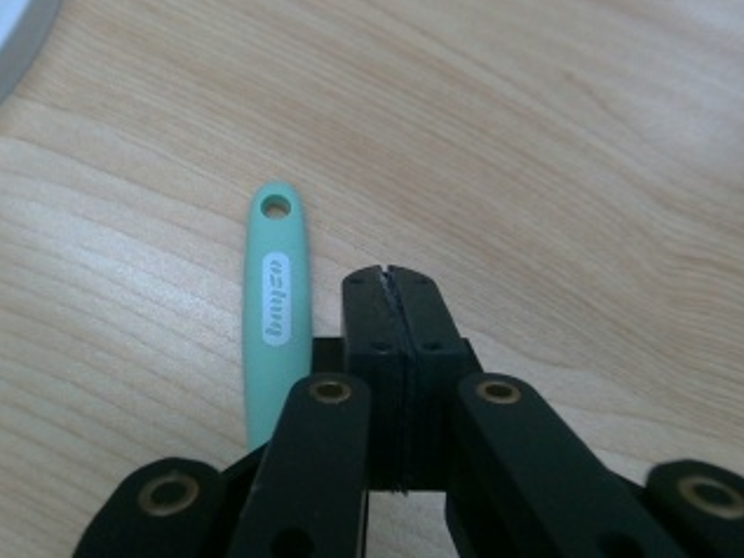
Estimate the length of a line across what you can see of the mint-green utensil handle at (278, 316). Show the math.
Actual size ≈ 1.7 cm
Edges: (242, 316), (310, 316)
Size in the image = 310 - 242 = 68 px
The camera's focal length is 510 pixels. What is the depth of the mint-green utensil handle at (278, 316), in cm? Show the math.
Distance = focal length · actual size / size in the image = 510 · 1.7 / 68 = 12.8 cm
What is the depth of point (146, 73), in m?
0.157
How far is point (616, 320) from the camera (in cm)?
14.5
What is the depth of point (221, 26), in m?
0.166
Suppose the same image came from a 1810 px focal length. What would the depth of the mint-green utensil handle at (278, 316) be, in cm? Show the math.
Distance = focal length · actual size / size in the image = 1810 · 1.7 / 68 = 45.2 cm
